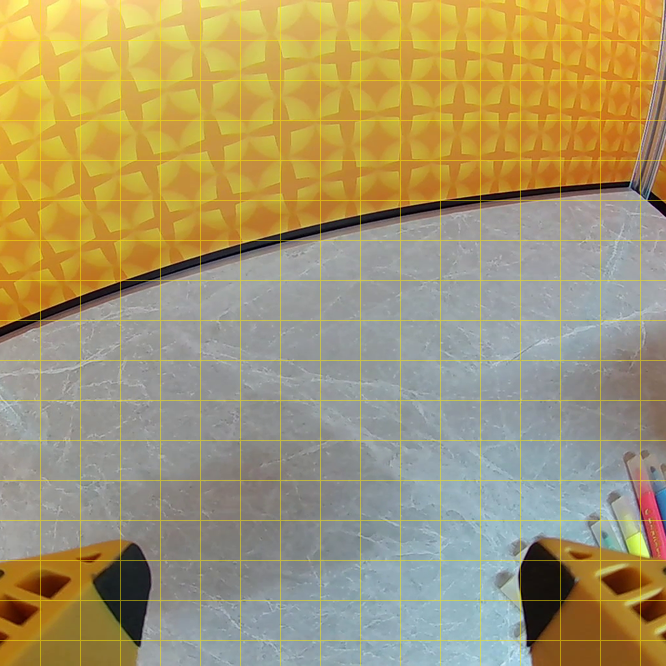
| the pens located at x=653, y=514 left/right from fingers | 27.5 cm right |
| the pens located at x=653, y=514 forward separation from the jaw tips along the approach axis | 9.1 cm |
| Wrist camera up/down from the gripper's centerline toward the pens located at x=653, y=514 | Down |
